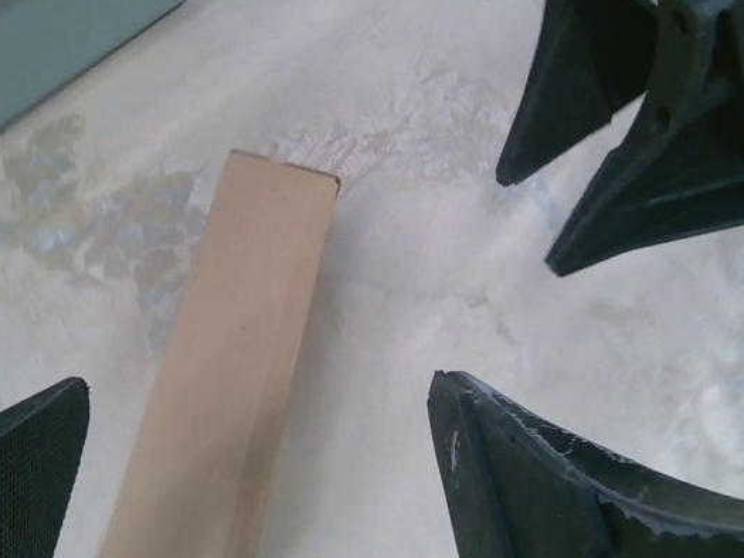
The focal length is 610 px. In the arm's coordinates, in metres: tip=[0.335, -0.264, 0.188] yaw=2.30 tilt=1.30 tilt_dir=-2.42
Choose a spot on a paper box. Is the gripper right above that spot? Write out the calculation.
Paper box: at (235, 393)
Going straight down, the gripper lands at: (274, 448)
Error right in the image ~ -0.015 m
Error up in the image ~ 0.020 m
Image right, in the arm's axes = (cos(yaw), sin(yaw)) = (cos(2.30), sin(2.30)) = (-0.666, 0.746)
Image up, in the arm's axes = (-sin(yaw), cos(yaw)) = (-0.746, -0.666)
Move = error right * image right + error up * image up = -0.015 * (-0.666, 0.746) + 0.020 * (-0.746, -0.666) = (-0.005, -0.025) m
Goal = tip + move = (0.335, -0.264) + (-0.005, -0.025) = (0.330, -0.289) m
Distance to move = sqrt((-0.005)**2 + (-0.025)**2) = 0.025 m
Lined up (within 0.02 m)? 0.025 >= 0.02, so no
